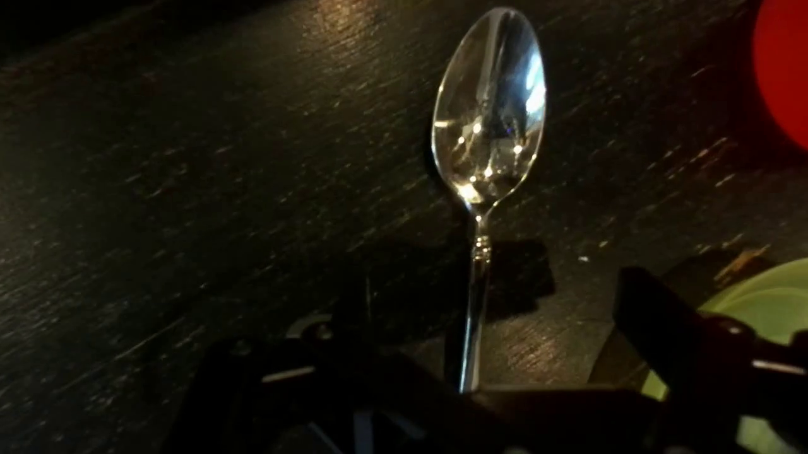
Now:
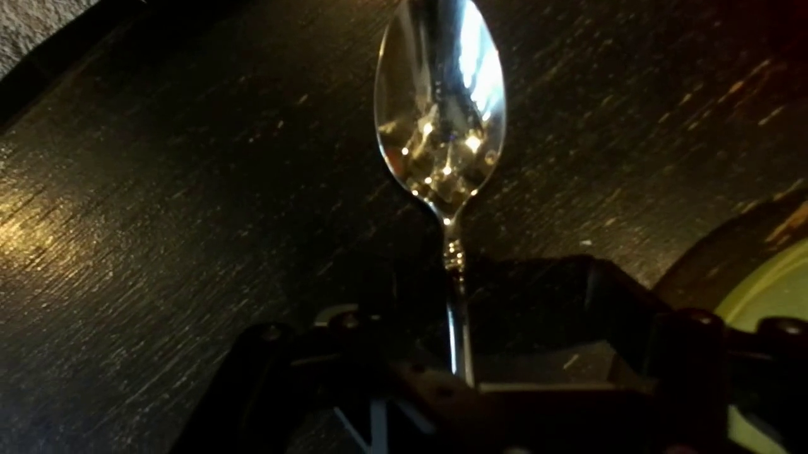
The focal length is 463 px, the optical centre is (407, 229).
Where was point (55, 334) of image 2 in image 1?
[48, 274]
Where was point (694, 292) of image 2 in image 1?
hidden
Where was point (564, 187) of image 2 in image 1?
[571, 208]
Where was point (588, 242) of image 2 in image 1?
[585, 258]
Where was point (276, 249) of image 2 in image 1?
[311, 221]
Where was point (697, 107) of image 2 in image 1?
[676, 163]
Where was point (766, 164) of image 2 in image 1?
[719, 217]
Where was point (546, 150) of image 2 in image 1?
[561, 174]
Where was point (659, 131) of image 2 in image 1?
[647, 176]
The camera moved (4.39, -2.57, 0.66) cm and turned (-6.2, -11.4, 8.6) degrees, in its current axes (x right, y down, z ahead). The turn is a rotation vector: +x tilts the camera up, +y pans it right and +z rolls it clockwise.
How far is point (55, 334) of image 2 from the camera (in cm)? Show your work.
Same point in image 1: (48, 274)
Lens distortion: small
Corrected for the turn = (48, 274) rotated by (6.2, 11.4, -8.6) degrees = (185, 262)
Parallax in x = 185 - 55 = 130 px
Pixels from centre = 185 - 407 = -222 px
Depth = (focal length * move right - pixels from centre * move ahead) / parallax = (463 * 4.39 - (-222) * 0.66) / 130 = (2032.57 - (-146.52)) / 130 = 2179.09 / 130 = 16.8 cm
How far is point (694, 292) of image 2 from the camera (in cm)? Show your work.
Same point in image 1: hidden, so can't triangulate
Depth by eye: about 16.6 cm
